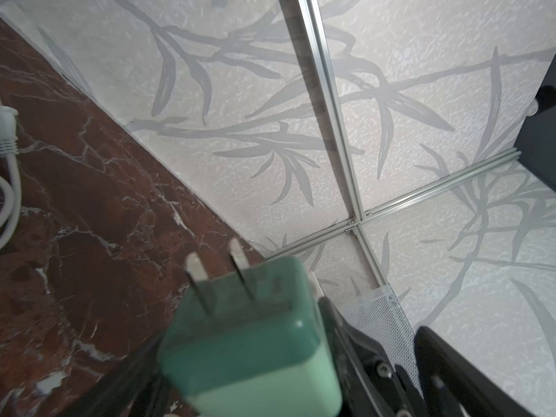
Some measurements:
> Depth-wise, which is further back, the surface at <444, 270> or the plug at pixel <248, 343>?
the surface at <444, 270>
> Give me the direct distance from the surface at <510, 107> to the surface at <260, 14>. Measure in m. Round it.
0.73 meters
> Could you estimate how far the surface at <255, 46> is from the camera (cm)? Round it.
43 centimeters
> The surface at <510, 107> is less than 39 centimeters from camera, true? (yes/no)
no
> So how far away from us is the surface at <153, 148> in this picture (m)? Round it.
0.54 meters
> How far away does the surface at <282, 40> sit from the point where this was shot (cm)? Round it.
43 centimeters
